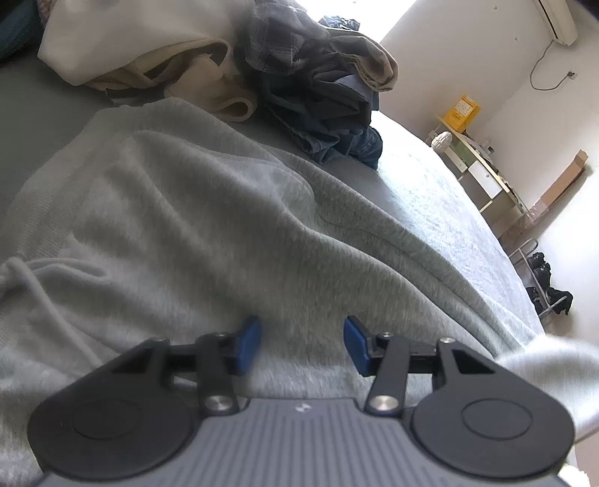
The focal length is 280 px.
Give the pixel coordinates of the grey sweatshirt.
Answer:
(210, 224)

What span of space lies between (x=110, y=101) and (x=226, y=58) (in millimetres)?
128

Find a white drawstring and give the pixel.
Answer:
(33, 277)

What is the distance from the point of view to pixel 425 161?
2.715 ft

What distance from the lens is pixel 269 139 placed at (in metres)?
0.30

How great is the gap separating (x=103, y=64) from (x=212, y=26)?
0.12m

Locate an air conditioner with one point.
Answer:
(558, 18)

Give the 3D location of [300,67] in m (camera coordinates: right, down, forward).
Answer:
(-0.001, -0.215, 0.263)

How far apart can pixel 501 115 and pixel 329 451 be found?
2.77 metres

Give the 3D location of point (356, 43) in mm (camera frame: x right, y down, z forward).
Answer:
(71, -282, 282)

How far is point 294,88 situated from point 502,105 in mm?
2574

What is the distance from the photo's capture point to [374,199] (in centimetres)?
36.1

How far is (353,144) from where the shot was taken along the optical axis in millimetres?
393

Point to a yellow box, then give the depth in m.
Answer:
(464, 111), 1.601 m

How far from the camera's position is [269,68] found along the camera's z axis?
0.25m

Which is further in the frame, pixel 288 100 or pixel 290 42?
pixel 288 100

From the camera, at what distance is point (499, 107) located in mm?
1739

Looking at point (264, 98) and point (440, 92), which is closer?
point (264, 98)

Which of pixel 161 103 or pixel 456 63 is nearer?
pixel 161 103

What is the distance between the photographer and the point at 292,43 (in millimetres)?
231

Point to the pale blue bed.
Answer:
(442, 195)

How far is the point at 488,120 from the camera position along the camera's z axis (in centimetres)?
184.5
